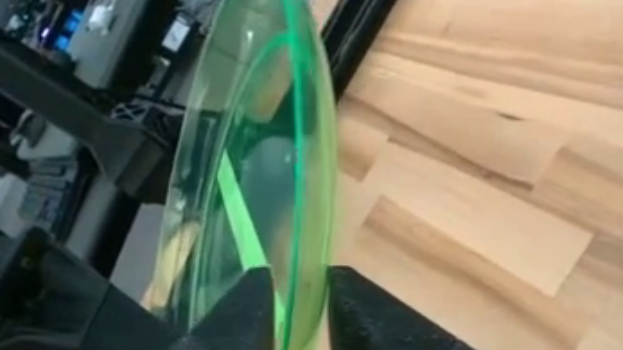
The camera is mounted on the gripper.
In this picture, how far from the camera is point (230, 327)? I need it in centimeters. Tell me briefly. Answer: 7.6 cm.
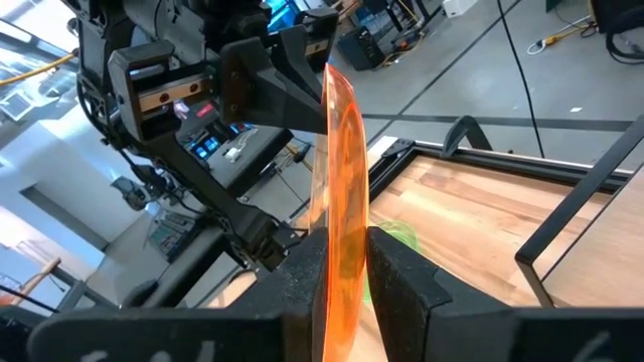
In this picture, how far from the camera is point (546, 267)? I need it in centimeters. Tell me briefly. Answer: 21.9 cm.
